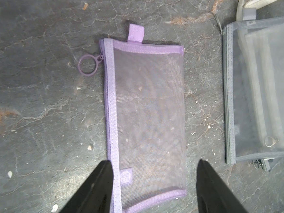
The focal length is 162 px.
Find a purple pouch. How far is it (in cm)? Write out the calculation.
Location: (144, 112)
Opposite edges: (139, 25), (151, 206)
Apparent size = sqrt((151 - 139)^2 + (206 - 25)^2) = 181 px
Physical size ≈ 23.7 cm
Depth = focal length * physical size / apparent size = 162 * 23.7 / 181 = 21.2 cm
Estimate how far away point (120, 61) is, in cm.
21.0
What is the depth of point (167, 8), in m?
0.235
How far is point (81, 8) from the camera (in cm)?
19.0
